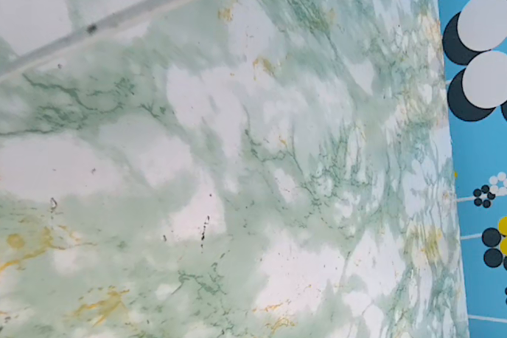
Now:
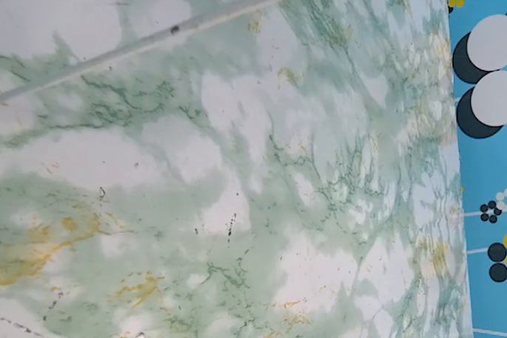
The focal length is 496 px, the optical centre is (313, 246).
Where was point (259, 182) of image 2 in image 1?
[234, 181]
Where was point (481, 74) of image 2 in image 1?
[472, 54]
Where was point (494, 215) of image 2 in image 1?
[488, 200]
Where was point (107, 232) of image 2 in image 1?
[61, 247]
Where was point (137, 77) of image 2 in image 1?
[91, 74]
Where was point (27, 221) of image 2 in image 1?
out of view
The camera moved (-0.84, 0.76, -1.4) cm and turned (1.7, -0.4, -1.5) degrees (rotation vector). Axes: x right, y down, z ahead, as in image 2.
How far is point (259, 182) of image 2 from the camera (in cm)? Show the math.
Match in image 1: (234, 181)
Lens distortion: small
Corrected for the turn = (234, 181) rotated by (-1.7, 0.4, 1.5) degrees = (239, 194)
Parallax in x = 239 − 259 = -20 px
Pixels from centre = 239 − 313 = -74 px
Depth = (focal length × move right − pixels from centre × move ahead) / parallax = (496 × (-0.84) − (-74) × (-1.4)) / (-20) = (-416.64 − 103.6) / (-20) = -520.24 / (-20) = 26.0 cm
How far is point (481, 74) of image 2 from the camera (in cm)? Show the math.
Match in image 1: (472, 54)
Lens distortion: small, but non-square pixels can throw off triangulation
Depth ≈ 76.6 cm
